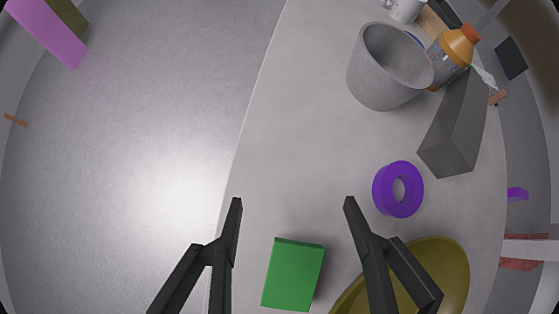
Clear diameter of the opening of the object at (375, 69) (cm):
8.9
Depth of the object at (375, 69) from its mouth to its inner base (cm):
6.2
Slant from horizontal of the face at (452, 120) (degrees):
90
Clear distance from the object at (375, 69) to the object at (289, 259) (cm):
16.5
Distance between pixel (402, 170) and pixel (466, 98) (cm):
14.0
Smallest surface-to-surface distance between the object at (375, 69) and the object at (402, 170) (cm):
6.4
